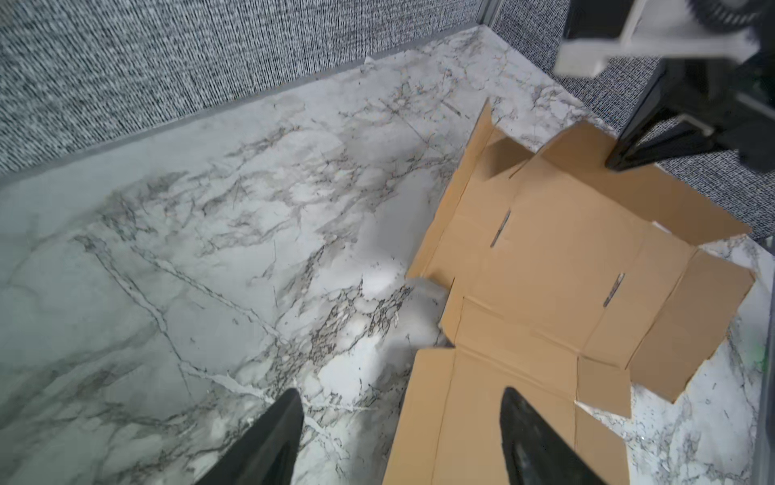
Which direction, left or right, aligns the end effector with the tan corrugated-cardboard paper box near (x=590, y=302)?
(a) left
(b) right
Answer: b
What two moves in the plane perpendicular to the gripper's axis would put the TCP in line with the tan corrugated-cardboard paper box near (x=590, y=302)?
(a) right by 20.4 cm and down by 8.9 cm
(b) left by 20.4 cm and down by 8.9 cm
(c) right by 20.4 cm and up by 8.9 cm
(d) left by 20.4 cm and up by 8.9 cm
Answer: a
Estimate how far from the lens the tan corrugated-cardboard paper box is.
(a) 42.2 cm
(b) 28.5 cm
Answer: b
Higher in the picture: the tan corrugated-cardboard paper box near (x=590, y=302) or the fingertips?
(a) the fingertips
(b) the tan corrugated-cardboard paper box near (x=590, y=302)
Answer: b
